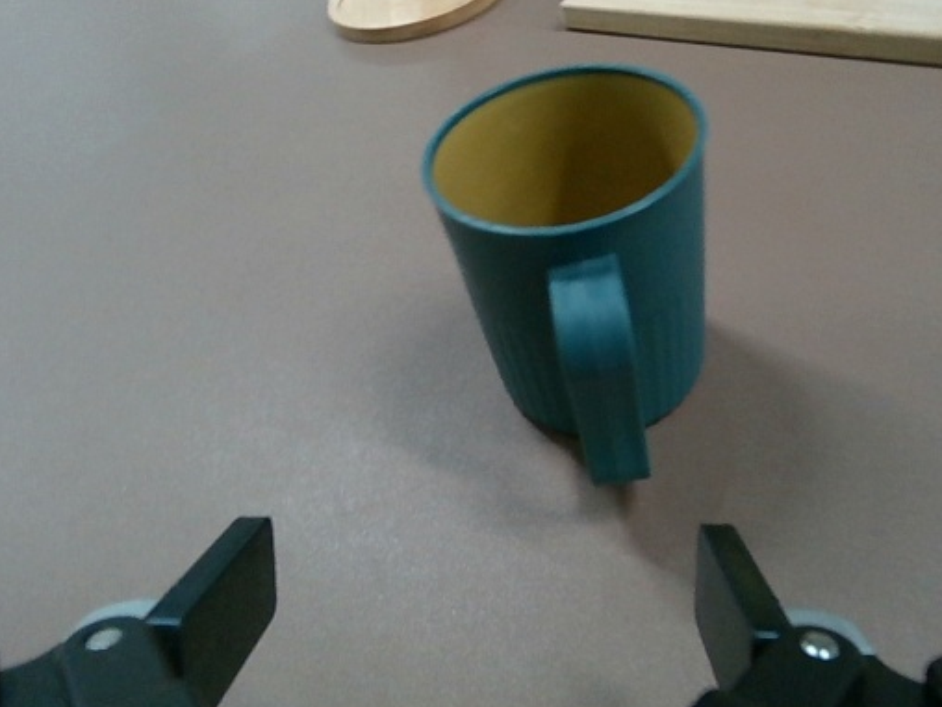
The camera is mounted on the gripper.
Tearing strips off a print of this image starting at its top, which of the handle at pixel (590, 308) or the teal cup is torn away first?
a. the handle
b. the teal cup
b
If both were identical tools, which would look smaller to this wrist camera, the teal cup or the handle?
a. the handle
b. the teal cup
b
